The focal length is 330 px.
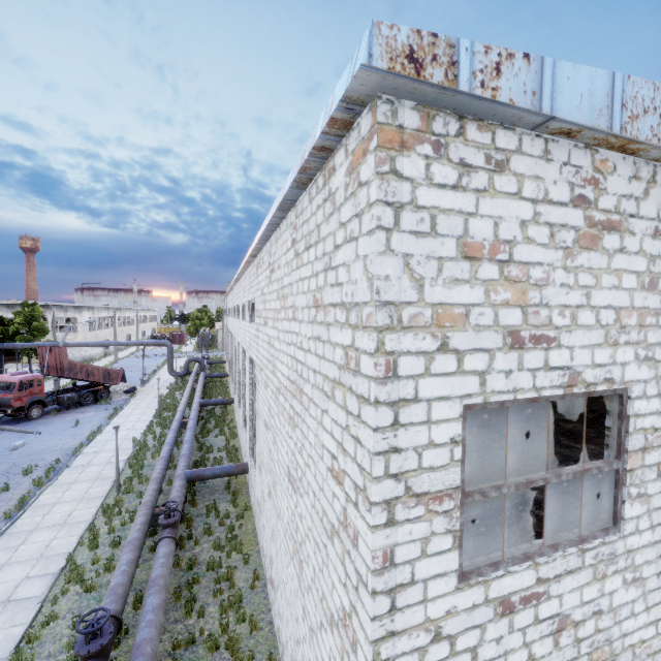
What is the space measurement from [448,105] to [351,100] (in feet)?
3.25

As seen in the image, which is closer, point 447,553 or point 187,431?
point 447,553

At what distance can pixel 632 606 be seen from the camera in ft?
16.0

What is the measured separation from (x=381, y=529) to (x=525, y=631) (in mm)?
2719

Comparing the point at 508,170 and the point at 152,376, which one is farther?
the point at 152,376

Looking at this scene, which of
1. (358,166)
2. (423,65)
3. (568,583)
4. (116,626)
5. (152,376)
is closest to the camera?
(423,65)

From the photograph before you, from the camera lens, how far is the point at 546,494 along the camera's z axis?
25.4 feet

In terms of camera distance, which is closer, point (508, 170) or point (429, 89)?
point (429, 89)

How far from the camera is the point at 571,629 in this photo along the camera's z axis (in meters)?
4.47

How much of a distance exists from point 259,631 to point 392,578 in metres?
8.59

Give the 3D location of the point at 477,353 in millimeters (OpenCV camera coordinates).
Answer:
(1651, 261, 3707)

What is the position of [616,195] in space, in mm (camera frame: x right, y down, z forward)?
(3730, -1760, 4316)

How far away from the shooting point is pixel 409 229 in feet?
11.0

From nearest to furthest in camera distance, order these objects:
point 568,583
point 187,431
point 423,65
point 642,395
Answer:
1. point 423,65
2. point 568,583
3. point 642,395
4. point 187,431

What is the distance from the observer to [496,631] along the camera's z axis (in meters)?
4.02

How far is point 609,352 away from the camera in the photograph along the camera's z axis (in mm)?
4438

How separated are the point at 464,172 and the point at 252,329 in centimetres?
1173

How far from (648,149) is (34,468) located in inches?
1078

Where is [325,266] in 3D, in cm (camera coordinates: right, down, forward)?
(-7, -90, 468)

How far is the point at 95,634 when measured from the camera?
7.51 metres

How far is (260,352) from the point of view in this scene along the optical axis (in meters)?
11.6

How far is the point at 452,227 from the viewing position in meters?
3.51

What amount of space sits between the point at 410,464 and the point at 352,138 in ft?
11.9
